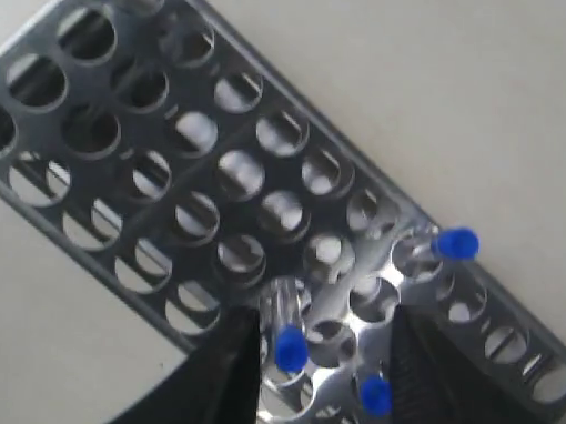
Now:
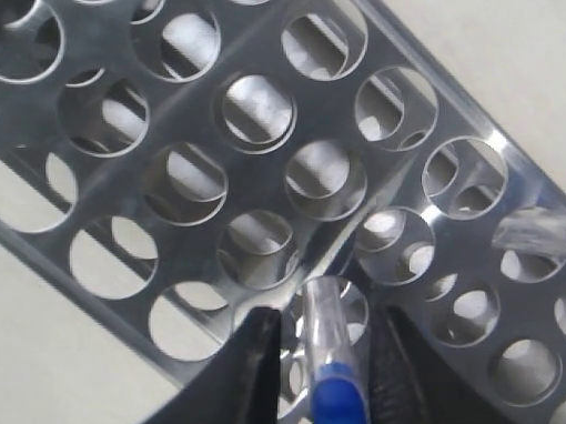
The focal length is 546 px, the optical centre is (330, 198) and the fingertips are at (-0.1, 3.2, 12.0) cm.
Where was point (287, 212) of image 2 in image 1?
[259, 237]
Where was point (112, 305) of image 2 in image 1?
[142, 297]
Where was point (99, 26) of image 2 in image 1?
[142, 123]
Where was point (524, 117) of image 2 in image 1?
[432, 179]
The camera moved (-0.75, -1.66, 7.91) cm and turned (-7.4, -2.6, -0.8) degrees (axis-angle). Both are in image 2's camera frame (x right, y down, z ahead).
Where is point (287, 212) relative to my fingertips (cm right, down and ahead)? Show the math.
Match in image 1: (259, 237)
Lens distortion: small
Corrected for the turn = (259, 237) rotated by (7.4, 2.6, 0.8) degrees = (284, 166)
Parallax in y = 166 − 212 = -46 px
Pixels from centre = 166 − 198 = -32 px
Depth = (focal length × move down − pixels from centre × move ahead) ÷ parallax = (546 × (-1.66) − (-32) × 7.91) ÷ (-46) = (-906.36 − (-253.12)) ÷ (-46) = -653.24 ÷ (-46) = 14.2 cm
Right of the camera = (x − centre x) × depth ÷ focal length = (287 − 330) × 14.2 ÷ 546 = -1.1 cm
Down from the camera = (y − centre y) × depth ÷ focal length = (212 − 198) × 14.2 ÷ 546 = 0.4 cm
From the fingertips = (right, down, depth) − fingertips = (-1.1, 0.4, 14.2) − (-0.1, 3.2, 12.0) = (-1.0, -2.8, 2.2) cm
Would the fingertips close on that exact spot? no
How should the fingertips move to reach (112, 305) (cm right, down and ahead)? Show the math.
Match in image 1: (142, 297)
Lens distortion: small
Corrected for the turn = (142, 297) rotated by (7.4, 2.6, 0.8) degrees = (171, 222)
Parallax in y = 222 − 305 = -83 px
Pixels from centre = 222 − 198 = 24 px
Depth = (focal length × move down − pixels from centre × move ahead) ÷ parallax = (546 × (-1.66) − 24 × 7.91) ÷ (-83) = (-906.36 − 189.84) ÷ (-83) = -1096.2 ÷ (-83) = 13.2 cm
Right of the camera = (x − centre x) × depth ÷ focal length = (112 − 330) × 13.2 ÷ 546 = -5.3 cm
Down from the camera = (y − centre y) × depth ÷ focal length = (305 − 198) × 13.2 ÷ 546 = 2.6 cm
From the fingertips = (right, down, depth) − fingertips = (-5.3, 2.6, 13.2) − (-0.1, 3.2, 12.0) = (-5.2, -0.6, 1.2) cm
Would the fingertips close on that exact spot? no
